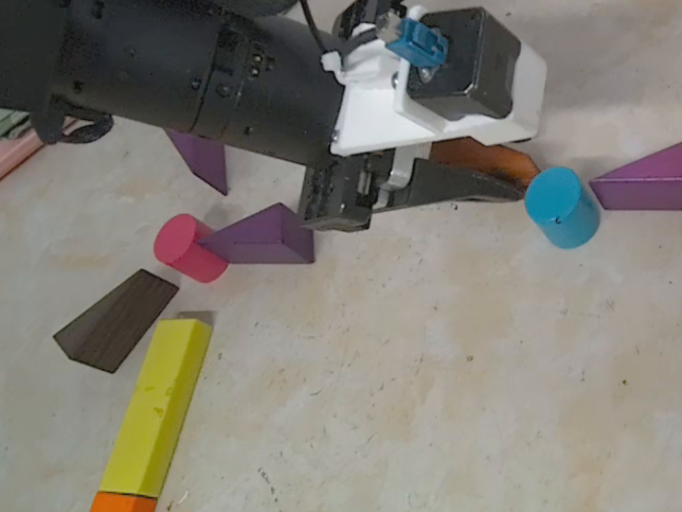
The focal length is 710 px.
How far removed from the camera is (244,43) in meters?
0.281

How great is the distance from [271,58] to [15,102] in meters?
0.079

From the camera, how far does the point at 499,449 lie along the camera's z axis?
1.059 ft

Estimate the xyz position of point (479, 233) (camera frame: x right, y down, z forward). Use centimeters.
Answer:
(7.3, -1.0, 37.4)

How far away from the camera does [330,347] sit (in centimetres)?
40.5

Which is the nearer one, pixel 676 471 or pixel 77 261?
pixel 676 471

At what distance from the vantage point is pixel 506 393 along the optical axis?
0.331 meters

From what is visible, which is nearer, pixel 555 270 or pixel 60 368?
pixel 555 270

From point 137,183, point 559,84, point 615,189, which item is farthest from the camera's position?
point 137,183

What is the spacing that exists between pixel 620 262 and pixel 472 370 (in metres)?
0.086

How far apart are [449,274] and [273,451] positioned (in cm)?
12.1

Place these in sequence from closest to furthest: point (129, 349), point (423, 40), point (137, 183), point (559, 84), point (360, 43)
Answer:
point (423, 40)
point (360, 43)
point (559, 84)
point (129, 349)
point (137, 183)

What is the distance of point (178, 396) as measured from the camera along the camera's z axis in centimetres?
44.3

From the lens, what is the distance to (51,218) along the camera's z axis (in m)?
0.608

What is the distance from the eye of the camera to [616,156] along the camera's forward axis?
33.9 centimetres

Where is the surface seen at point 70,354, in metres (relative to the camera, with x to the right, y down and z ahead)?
(-0.143, 0.050, 0.485)

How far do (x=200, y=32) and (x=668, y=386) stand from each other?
0.730ft

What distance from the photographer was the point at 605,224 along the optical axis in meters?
0.329

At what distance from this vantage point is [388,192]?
315 mm

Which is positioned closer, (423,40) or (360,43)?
(423,40)

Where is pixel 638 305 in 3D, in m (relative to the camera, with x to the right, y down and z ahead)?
(0.133, 0.023, 0.305)

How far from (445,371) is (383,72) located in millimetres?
144

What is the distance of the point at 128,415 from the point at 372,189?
8.29 inches
